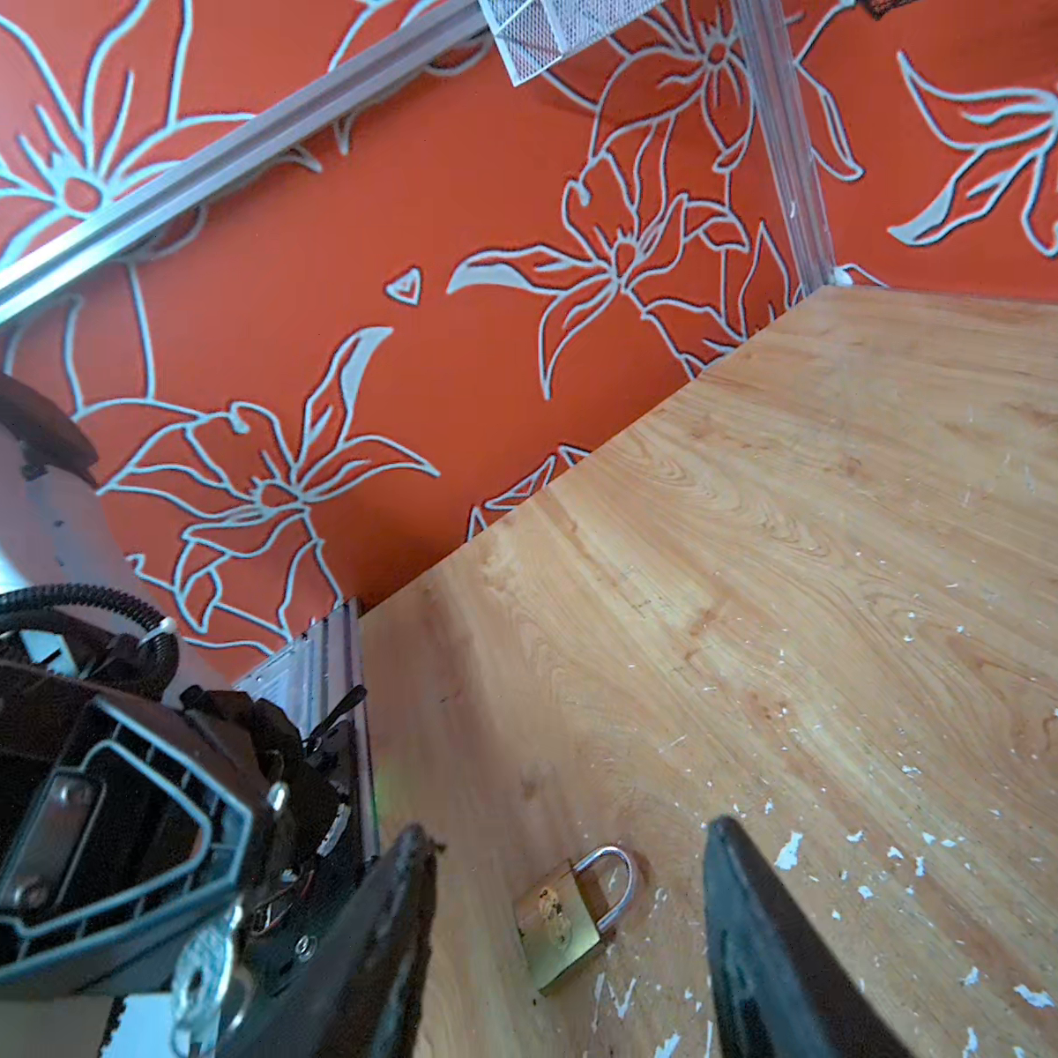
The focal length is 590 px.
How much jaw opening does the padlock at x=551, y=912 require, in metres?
0.043 metres

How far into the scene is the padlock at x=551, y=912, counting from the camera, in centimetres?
32.5 centimetres

